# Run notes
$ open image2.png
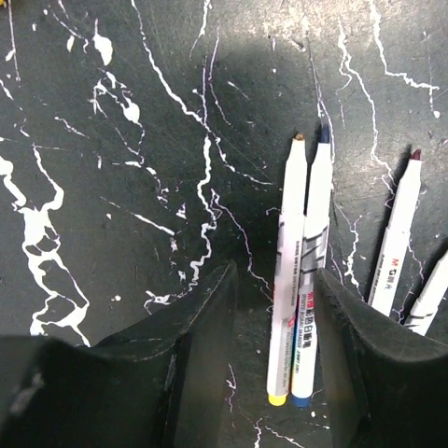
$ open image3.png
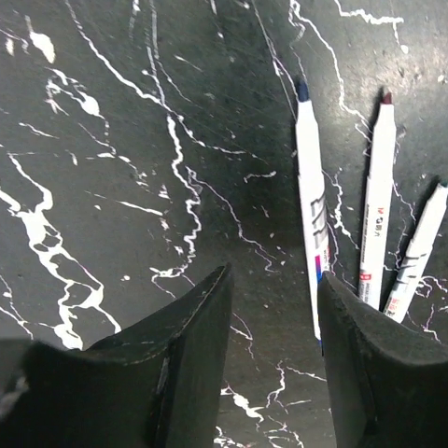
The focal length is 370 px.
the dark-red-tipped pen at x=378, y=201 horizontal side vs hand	Right
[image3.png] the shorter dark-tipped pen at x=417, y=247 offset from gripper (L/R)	2.5 inches to the right
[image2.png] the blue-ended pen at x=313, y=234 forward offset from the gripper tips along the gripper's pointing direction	0.4 inches
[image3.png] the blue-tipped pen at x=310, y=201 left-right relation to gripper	Right
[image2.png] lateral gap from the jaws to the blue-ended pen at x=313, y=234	0.6 inches to the right
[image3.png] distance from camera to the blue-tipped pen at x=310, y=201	5.8 inches
